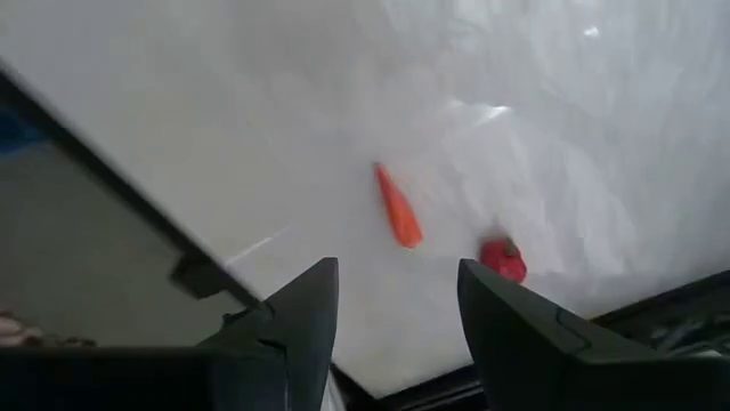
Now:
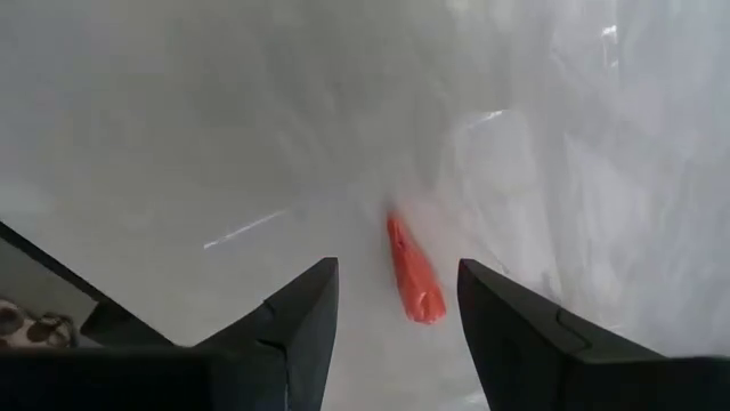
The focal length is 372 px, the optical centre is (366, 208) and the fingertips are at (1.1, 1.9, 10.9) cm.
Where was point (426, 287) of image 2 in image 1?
[407, 218]
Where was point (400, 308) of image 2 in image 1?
[390, 236]
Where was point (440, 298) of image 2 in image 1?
[418, 228]
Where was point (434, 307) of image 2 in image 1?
[414, 235]
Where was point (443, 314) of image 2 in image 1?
[421, 240]
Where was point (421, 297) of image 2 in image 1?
[405, 227]
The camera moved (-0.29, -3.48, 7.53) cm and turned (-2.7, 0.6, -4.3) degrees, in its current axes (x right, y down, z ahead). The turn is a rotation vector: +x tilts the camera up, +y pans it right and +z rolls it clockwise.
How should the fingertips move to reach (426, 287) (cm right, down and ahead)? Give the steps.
Match in image 1: (407, 218)
Lens distortion: small
With the camera's turn undone = (407, 218) rotated by (2.7, -0.6, 4.3) degrees = (403, 203)
Shift in y = 203 - 287 = -84 px
Pixels from centre = 203 - 208 = -5 px
Depth = (focal length × move down - pixels from centre × move ahead) / shift = (372 × (-3.48) - (-5) × 7.53) / (-84) = (-1294.56 - (-37.65)) / (-84) = -1256.91 / (-84) = 15.0 cm
Right of the camera = (x - centre x) × depth / focal length = (426 - 366) × 15.0 / 372 = 2.4 cm
Down from the camera = (y - centre y) × depth / focal length = (287 - 208) × 15.0 / 372 = 3.2 cm
Offset = (right, down, depth) - fingertips = (2.4, 3.2, 15.0) - (1.1, 1.9, 10.9) = (1.3, 1.3, 4.1) cm
Between the fingers? no
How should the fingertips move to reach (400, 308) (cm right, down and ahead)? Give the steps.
Match in image 1: (390, 236)
Lens distortion: small
With the camera's turn undone = (390, 236) rotated by (2.7, -0.6, 4.3) degrees = (385, 220)
Shift in y = 220 - 308 = -88 px
Pixels from centre = 220 - 208 = 12 px
Depth = (focal length × move down - pixels from centre × move ahead) / shift = (372 × (-3.48) - 12 × 7.53) / (-88) = (-1294.56 - 90.36) / (-88) = -1384.92 / (-88) = 15.7 cm
Right of the camera = (x - centre x) × depth / focal length = (400 - 366) × 15.7 / 372 = 1.4 cm
Down from the camera = (y - centre y) × depth / focal length = (308 - 208) × 15.7 / 372 = 4.2 cm
Offset = (right, down, depth) - fingertips = (1.4, 4.2, 15.7) - (1.1, 1.9, 10.9) = (0.3, 2.3, 4.8) cm
Between the fingers? no
